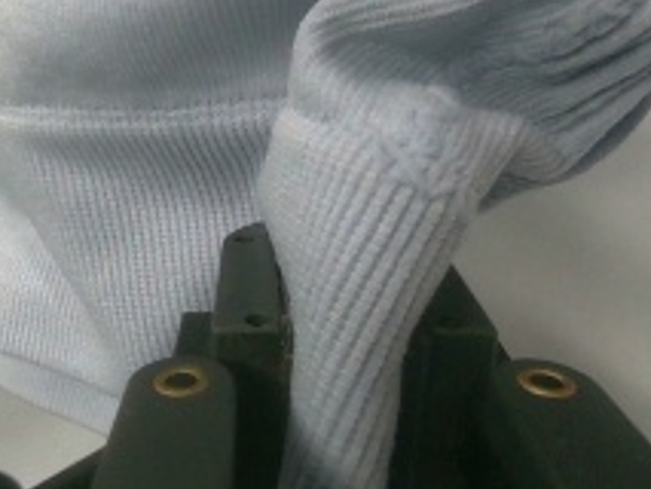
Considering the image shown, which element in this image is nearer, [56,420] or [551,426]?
[551,426]

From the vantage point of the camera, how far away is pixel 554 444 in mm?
64

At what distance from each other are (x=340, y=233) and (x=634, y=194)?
0.675ft

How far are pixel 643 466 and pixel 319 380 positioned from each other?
3.2 cm

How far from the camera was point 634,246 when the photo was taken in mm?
238

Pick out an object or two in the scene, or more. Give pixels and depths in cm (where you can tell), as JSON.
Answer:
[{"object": "garment", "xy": [224, 62]}, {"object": "ribbed cloth", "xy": [362, 337], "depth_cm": 7.3}]

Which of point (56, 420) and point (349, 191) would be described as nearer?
point (349, 191)

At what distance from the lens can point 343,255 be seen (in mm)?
73

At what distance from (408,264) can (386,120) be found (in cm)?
1.6

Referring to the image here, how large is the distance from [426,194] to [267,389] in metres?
0.028

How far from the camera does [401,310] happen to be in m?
0.074

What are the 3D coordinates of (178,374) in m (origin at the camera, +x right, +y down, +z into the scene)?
(-0.016, 0.014, 0.071)

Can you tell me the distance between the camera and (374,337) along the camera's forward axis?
0.073m

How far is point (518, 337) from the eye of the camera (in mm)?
233

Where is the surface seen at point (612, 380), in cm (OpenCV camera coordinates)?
(8.9, 4.3, 21.8)

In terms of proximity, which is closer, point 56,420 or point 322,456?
point 322,456

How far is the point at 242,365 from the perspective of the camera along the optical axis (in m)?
0.075

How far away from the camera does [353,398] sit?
0.240 feet
